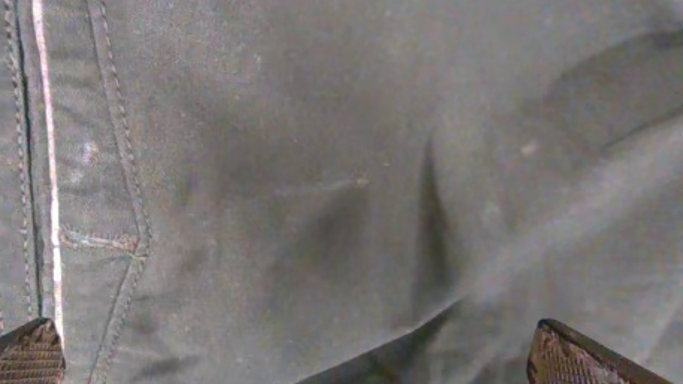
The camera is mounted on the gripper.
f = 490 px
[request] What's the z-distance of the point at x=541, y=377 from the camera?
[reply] Roughly 9.6 centimeters from the viewpoint.
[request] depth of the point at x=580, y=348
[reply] Somewhere near 8.4 centimeters.
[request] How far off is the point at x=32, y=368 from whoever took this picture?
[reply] That's 8.2 centimeters.
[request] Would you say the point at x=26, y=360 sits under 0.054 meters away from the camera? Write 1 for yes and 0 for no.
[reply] 0
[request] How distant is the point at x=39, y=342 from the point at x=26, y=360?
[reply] Just about 0.5 centimeters.
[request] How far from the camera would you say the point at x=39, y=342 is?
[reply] Estimated at 8.5 centimeters.
